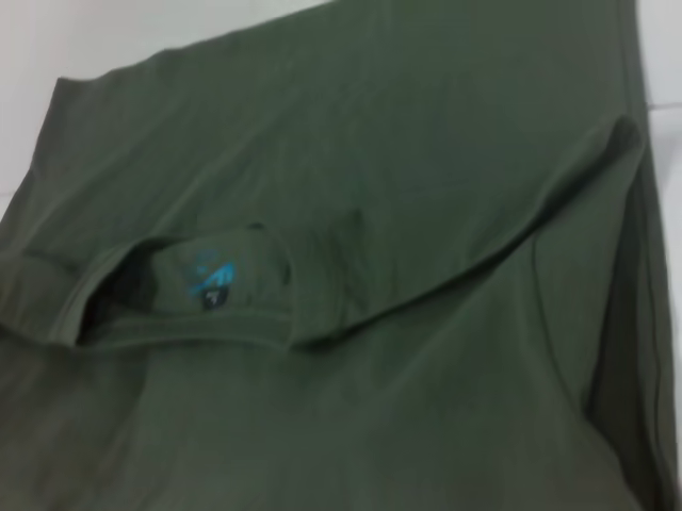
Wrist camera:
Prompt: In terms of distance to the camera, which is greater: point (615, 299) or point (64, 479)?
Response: Point (64, 479).

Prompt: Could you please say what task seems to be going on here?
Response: It looks as though a garment is being folded or spread out on a pale surface.

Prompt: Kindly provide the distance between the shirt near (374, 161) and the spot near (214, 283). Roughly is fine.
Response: 13 centimetres.

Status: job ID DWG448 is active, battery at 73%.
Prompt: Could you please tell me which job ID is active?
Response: The active job ID is DWG448.

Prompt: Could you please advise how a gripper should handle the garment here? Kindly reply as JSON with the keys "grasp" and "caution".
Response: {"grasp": "Pinch a raised fold or edge of the fabric gently and lift slowly", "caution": "Avoid snagging or stretching the soft material"}

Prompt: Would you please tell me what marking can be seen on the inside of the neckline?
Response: There is a small bright blue print with a dark mark beneath it.

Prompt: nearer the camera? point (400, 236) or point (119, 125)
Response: Point (400, 236).

